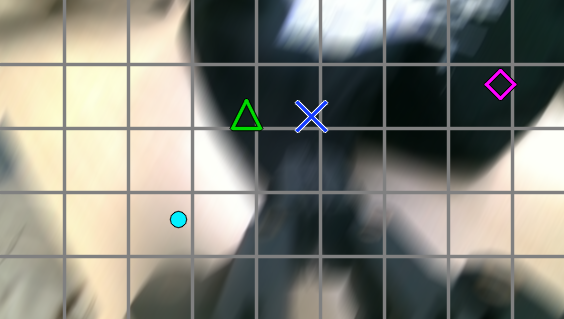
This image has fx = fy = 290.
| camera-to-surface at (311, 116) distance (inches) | 6.3 |
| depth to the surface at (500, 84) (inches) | 7.0 |
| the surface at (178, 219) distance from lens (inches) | 6.0 |
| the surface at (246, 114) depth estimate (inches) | 7.3 |
